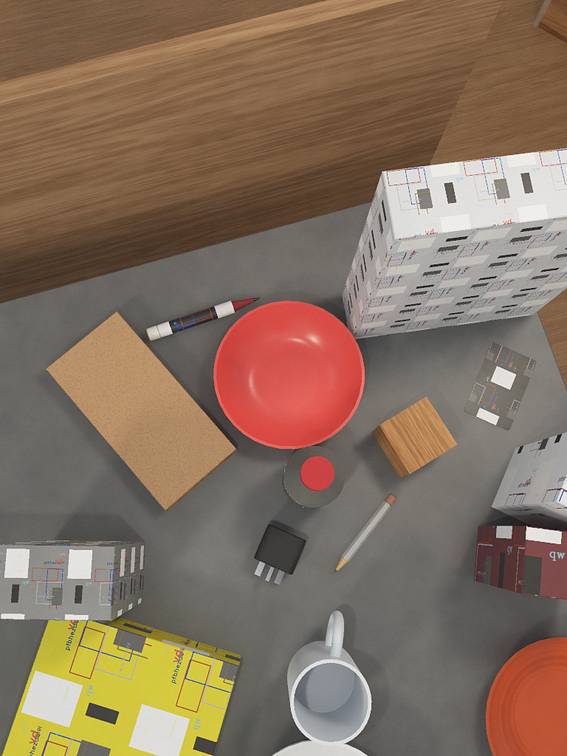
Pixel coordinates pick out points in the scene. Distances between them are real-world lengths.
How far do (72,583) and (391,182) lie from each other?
41.0 cm

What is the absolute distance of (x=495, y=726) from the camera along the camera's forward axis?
749 mm

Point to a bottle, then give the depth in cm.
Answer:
(313, 478), 66.8 cm

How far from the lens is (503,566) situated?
700 mm

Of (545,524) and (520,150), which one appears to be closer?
(545,524)

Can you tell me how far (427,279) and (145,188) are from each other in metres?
0.414

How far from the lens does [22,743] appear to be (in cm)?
69.8

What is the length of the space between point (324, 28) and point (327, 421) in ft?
1.266

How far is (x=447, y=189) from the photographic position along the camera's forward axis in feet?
1.805

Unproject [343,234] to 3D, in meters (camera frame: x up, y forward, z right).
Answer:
(0.164, 0.864, 0.069)

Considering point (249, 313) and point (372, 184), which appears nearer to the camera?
point (249, 313)

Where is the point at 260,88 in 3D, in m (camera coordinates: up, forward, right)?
(0.297, 0.775, -0.024)

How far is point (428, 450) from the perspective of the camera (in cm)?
76.1

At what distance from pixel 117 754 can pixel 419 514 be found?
1.235 ft

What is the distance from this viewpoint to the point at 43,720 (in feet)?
2.304

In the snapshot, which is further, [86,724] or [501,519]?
[501,519]

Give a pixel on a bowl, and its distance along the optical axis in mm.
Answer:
(289, 374), 827 mm

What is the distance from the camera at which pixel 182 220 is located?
1.030m

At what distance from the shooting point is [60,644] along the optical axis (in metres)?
0.715
